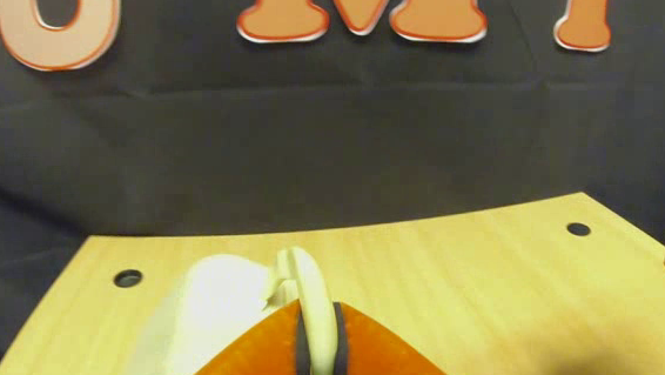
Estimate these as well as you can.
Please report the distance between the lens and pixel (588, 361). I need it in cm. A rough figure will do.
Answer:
38
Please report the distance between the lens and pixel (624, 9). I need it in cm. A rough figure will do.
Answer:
50
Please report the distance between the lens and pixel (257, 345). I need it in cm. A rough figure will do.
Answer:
11
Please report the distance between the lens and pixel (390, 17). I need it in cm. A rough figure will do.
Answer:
48
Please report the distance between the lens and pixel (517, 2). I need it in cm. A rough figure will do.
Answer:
49
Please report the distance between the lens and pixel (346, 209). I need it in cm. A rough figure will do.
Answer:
70
